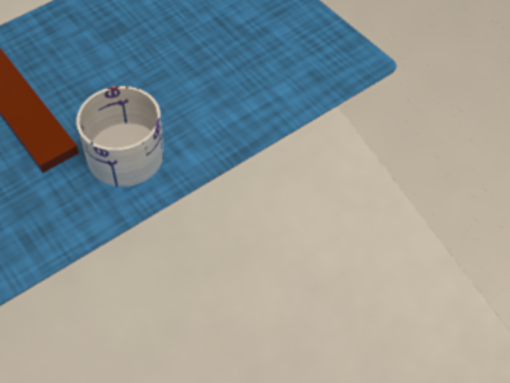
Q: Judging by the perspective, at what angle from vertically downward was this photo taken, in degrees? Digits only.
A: 35
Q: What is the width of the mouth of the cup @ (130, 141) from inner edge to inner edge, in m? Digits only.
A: 0.051
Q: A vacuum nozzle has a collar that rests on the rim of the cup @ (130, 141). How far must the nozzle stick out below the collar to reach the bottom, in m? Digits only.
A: 0.035
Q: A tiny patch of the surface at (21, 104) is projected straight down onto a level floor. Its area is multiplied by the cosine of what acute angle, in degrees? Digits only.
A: 0
